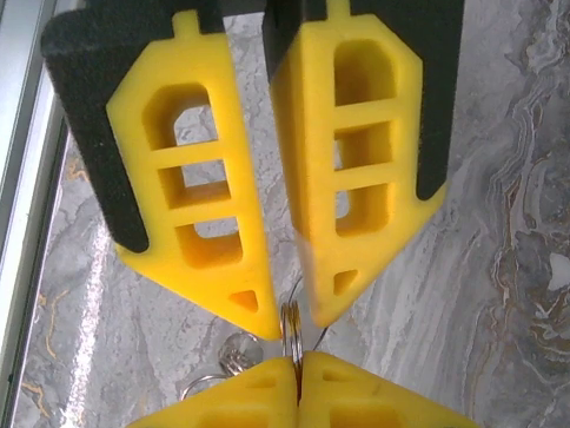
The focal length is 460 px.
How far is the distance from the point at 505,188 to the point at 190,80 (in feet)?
0.808

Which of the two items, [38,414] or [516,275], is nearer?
[38,414]

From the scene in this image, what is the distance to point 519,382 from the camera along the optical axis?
0.834 ft

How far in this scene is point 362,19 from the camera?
7.0cm

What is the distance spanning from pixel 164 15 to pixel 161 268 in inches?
1.65

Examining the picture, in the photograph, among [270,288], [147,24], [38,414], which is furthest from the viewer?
[38,414]

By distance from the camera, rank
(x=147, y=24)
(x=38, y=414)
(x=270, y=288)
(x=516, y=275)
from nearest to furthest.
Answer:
(x=147, y=24)
(x=270, y=288)
(x=38, y=414)
(x=516, y=275)

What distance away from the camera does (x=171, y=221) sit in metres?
0.079

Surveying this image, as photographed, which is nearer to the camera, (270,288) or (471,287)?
(270,288)

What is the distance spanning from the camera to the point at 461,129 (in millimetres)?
272

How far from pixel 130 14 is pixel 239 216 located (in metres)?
0.036

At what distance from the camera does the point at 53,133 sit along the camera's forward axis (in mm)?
261

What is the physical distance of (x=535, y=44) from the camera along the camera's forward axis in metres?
0.281

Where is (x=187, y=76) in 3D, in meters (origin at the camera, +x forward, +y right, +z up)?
(0.069, -0.015, 0.021)

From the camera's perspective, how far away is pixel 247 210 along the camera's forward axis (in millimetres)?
80

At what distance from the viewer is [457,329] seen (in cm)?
25.6

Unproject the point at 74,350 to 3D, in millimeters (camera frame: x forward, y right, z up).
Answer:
(245, -111, -72)

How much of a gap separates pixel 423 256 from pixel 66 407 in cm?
20.8

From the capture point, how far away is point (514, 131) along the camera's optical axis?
0.273 meters

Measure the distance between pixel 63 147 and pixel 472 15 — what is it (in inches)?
10.19

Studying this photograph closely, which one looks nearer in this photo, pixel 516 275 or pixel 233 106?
pixel 233 106

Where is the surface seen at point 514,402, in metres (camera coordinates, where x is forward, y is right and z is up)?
(0.253, 0.127, -0.105)

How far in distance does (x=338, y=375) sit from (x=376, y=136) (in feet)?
0.142
